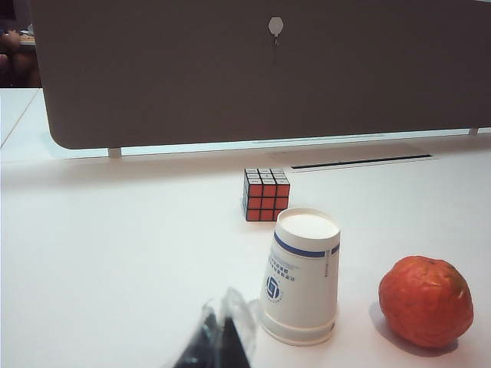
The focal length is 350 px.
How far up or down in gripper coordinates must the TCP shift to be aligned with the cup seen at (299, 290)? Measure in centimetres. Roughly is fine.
13 centimetres down.

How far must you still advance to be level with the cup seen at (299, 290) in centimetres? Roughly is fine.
14 centimetres.

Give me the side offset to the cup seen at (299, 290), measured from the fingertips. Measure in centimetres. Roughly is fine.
5 centimetres right.

